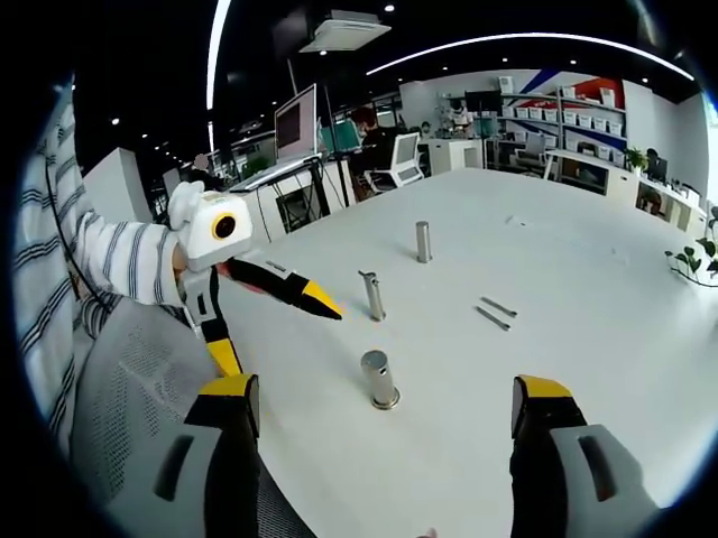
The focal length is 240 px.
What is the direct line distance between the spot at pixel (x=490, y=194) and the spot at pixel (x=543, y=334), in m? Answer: Straight line: 0.551m.
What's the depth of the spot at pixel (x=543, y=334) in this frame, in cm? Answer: About 21.2cm from the camera.
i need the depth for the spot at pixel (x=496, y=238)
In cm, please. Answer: Maybe 40.6cm.
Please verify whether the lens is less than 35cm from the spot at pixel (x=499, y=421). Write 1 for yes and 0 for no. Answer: 1
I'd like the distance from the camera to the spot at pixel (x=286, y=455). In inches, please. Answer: Looks like 6.1in.
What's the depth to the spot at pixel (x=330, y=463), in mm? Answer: Approximately 148mm.
